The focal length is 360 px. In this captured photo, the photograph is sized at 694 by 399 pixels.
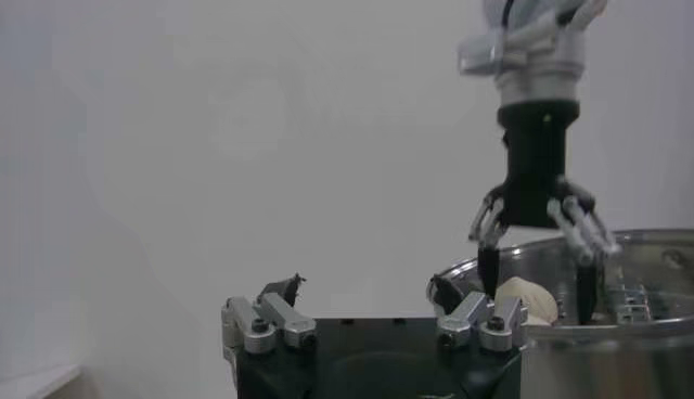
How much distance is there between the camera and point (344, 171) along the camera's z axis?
2.201 ft

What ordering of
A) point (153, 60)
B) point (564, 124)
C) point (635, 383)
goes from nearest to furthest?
point (635, 383) → point (564, 124) → point (153, 60)

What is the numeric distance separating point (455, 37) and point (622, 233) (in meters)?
0.441

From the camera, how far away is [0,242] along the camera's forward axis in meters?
0.649

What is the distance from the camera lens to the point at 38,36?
0.630 m

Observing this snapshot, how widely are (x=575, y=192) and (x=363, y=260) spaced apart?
44.2 cm

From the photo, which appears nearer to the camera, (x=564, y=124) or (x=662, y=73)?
(x=564, y=124)

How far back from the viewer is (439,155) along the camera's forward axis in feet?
2.208

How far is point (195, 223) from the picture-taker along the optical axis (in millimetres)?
666

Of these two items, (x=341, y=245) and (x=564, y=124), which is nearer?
(x=564, y=124)

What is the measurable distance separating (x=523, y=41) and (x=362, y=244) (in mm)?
463

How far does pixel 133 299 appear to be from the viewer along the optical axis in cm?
66.9

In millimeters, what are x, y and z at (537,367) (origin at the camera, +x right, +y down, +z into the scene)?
(131, 115, 246)

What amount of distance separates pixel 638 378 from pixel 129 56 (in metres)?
0.806

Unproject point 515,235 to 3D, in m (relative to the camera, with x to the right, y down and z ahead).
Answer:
(0.320, 0.067, 0.681)

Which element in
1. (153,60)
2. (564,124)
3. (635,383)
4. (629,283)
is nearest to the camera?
(635,383)

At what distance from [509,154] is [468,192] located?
0.368 m

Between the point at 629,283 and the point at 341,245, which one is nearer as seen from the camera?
the point at 629,283

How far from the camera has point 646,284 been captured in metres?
0.405

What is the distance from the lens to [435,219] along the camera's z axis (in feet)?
2.225

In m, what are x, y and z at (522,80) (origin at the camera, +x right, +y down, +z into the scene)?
(0.142, -0.099, 0.291)

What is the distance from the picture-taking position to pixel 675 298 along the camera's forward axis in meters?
0.384

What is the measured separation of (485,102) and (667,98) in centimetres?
36.4
